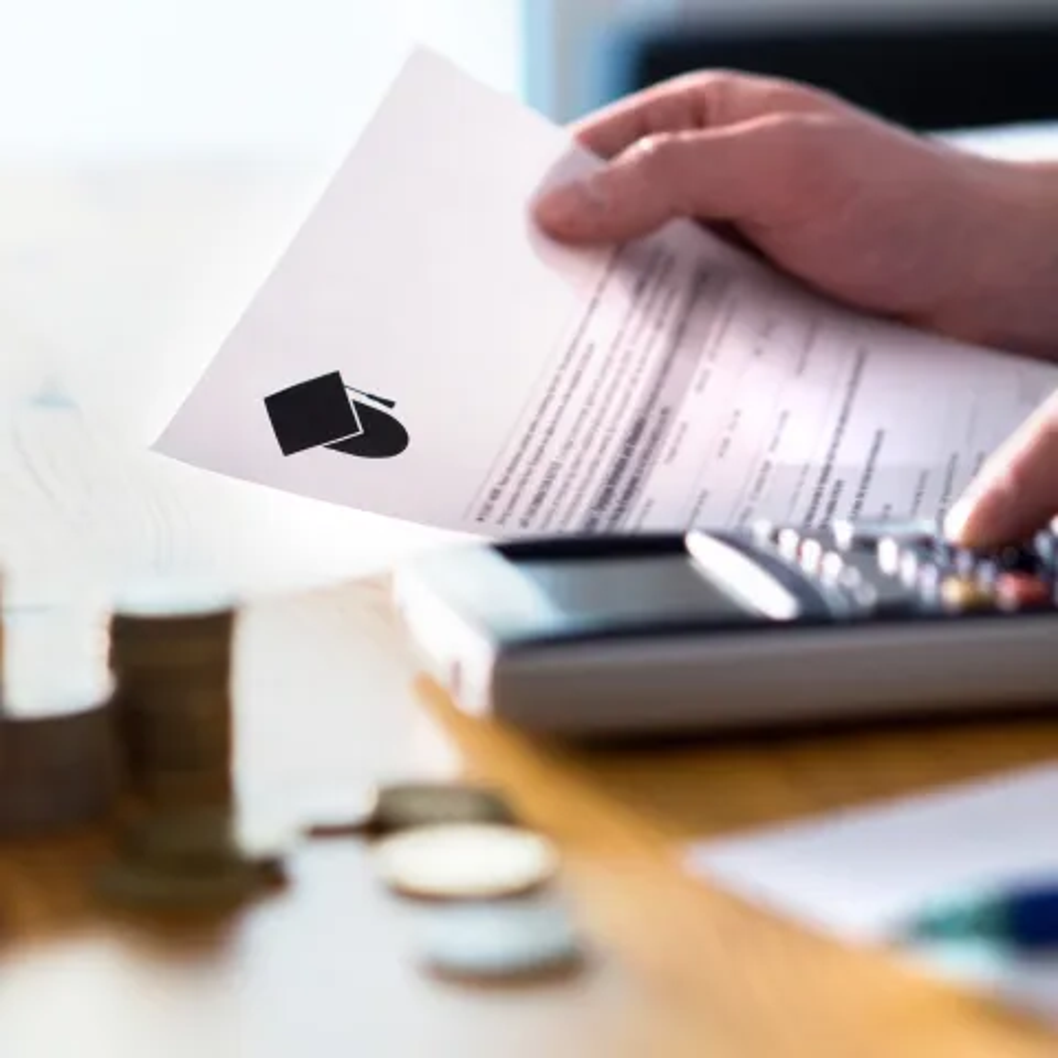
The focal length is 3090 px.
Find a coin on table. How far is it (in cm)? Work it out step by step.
Location: (466, 860)
Edges: (378, 862), (556, 860)
Apparent size = √((556 - 378)² + (862 - 860)²) = 178 px
Real size ≈ 2.5 cm
Depth = focal length × real size / apparent size = 3090 × 2.5 / 178 = 43.4 cm
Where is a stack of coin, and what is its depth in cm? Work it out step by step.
Location: (179, 754)
Edges: (166, 583), (190, 907)
Apparent size = √((190 - 166)² + (907 - 583)²) = 325 px
Real size ≈ 4.8 cm
Depth = focal length × real size / apparent size = 3090 × 4.8 / 325 = 45.6 cm
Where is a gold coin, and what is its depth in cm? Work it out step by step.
Location: (181, 887)
Edges: (95, 887), (281, 882)
Apparent size = √((281 - 95)² + (887 - 882)²) = 186 px
Real size ≈ 2.5 cm
Depth = focal length × real size / apparent size = 3090 × 2.5 / 186 = 41.5 cm
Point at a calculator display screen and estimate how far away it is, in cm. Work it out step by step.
Location: (631, 591)
Edges: (519, 571), (748, 611)
Apparent size = √((748 - 519)² + (611 - 571)²) = 232 px
Real size ≈ 3.8 cm
Depth = focal length × real size / apparent size = 3090 × 3.8 / 232 = 50.6 cm
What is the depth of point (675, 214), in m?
0.735
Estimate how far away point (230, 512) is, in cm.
61.5
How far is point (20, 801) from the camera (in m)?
0.442
